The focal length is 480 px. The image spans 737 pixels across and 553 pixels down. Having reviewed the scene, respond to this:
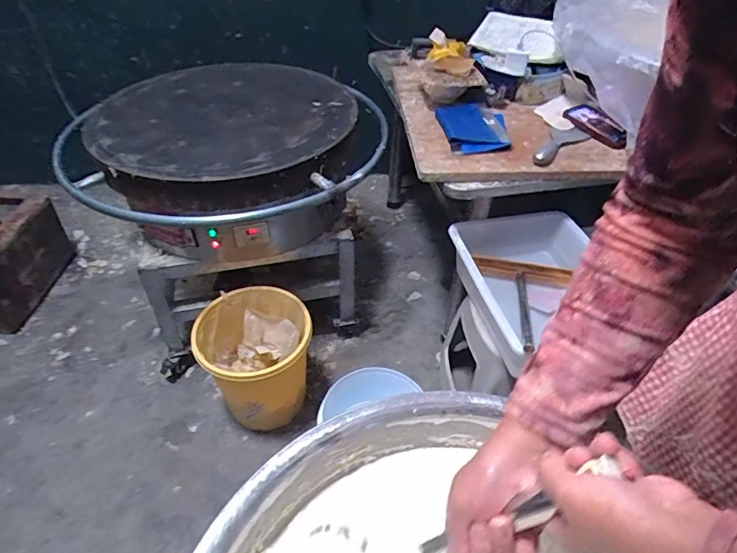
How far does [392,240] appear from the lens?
1668mm

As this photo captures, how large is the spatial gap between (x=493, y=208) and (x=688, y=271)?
2.411 feet

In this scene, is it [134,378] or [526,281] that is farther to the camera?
[134,378]

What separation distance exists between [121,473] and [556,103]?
4.224ft

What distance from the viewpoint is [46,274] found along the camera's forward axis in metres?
1.537

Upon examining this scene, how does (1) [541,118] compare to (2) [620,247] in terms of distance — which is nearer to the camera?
(2) [620,247]

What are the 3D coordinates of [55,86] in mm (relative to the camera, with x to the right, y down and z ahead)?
(-1346, -818, 2081)

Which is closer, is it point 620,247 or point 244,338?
point 620,247

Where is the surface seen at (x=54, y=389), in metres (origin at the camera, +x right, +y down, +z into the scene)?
(-0.818, 0.295, 1.260)

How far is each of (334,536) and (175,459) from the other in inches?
27.92

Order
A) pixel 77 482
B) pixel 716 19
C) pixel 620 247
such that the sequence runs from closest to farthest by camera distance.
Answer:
pixel 716 19 < pixel 620 247 < pixel 77 482

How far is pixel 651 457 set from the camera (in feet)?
1.983

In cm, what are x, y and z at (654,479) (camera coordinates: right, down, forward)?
(17.5, 12.5, 29.7)

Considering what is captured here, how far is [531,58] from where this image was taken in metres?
1.149

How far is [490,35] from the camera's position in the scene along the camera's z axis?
123.6cm

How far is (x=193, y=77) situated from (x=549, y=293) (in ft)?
3.610

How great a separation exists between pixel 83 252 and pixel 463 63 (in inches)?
56.55

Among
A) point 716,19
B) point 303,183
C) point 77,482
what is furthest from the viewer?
point 77,482

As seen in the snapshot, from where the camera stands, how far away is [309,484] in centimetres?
55.5

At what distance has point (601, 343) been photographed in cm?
35.9

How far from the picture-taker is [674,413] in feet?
1.874

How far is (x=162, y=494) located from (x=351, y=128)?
88.5 cm

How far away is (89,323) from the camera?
1453 millimetres
